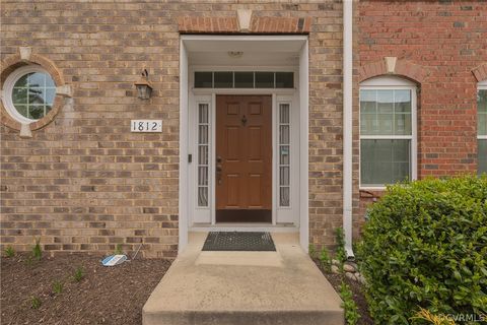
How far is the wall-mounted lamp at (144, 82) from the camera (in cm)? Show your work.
Edge pixels: (142, 70), (149, 98)
Real span: about 36.8 cm
Apparent span = sqrt((149 - 142)^2 + (98 - 70)^2) = 29 px
Focal length: about 280 px
Distance = focal length * real span / apparent span = 280 * 36.8 / 29 = 355.3 cm
